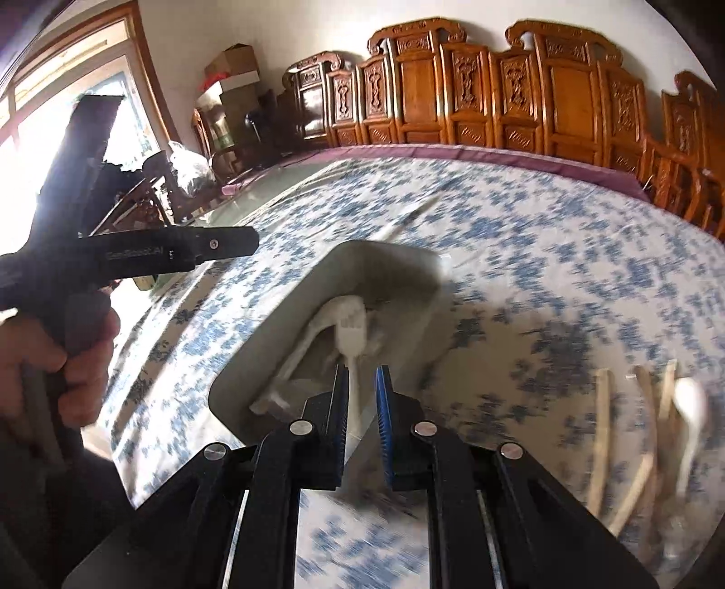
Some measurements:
Range to the tray at (253, 372)?
A: 94.0 cm
B: 10.5 cm
C: 45.2 cm
D: 21.7 cm
D
Taking depth into account, what's the distance between the spot at pixel (369, 364) and the fork at (352, 335)?
A: 21.5 cm
B: 2.9 cm
C: 5.7 cm
D: 11.0 cm
B
I'd like to know how much farther the spot at pixel (186, 364) is than the spot at pixel (369, 364) from where the camera is.
A: 5.0 cm
B: 41.7 cm
C: 20.6 cm
D: 10.2 cm
A
Depth comparison between the spot at pixel (326, 432) and the fork at (352, 335): which is farther?
A: the spot at pixel (326, 432)
B: the fork at (352, 335)
B
Which is nearer to us in this shot, the spot at pixel (418, 338) or the spot at pixel (201, 494)?
A: the spot at pixel (418, 338)
B: the spot at pixel (201, 494)
B
As seen in the photo, which lies farther from the camera: the spot at pixel (261, 225) or the spot at pixel (449, 139)?
A: the spot at pixel (261, 225)
B: the spot at pixel (449, 139)
B
Judging from the image, how far is the tray at (253, 372) from the spot at pixel (201, 494)?
A: 5.8 cm
B: 17.6 cm
C: 10.1 cm
B
